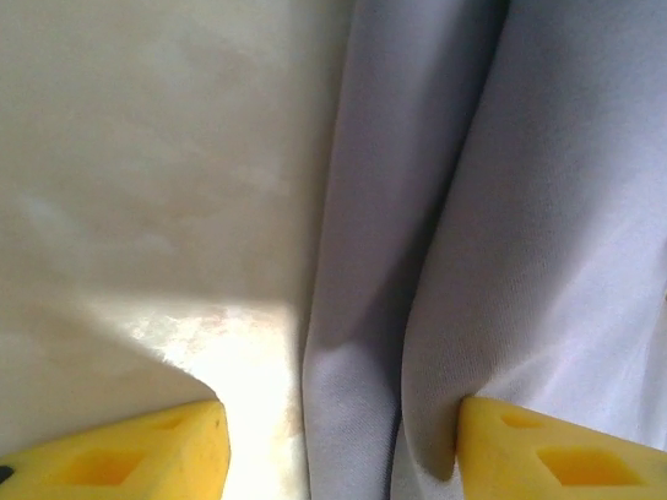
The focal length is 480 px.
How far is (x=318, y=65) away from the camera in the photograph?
7.8cm

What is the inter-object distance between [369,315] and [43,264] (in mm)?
57

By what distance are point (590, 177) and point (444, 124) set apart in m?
0.03

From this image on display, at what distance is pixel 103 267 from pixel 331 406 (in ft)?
0.18

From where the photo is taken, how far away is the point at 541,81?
0.08 meters

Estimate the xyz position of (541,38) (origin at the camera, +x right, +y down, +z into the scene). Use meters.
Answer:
(0.034, -0.035, 0.078)

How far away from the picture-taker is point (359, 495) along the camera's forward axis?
114 mm

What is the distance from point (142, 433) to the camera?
0.07 metres

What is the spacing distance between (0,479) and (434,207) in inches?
3.12

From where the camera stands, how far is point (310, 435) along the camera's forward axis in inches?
4.14

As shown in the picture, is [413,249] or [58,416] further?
[413,249]

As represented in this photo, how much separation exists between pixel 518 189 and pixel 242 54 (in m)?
0.05

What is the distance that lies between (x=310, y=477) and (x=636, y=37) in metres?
0.11

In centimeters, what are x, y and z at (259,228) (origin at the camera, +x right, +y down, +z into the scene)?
(-1.3, -0.4, 8.3)

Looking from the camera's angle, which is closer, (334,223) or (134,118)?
(134,118)

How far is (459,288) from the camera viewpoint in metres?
0.09

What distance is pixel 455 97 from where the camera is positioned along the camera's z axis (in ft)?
0.28

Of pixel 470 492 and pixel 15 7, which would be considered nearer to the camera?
pixel 15 7

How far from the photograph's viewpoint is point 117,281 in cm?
7.1

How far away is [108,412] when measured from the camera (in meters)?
0.08

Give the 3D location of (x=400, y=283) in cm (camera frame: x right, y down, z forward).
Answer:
(1.3, 0.7, 9.7)
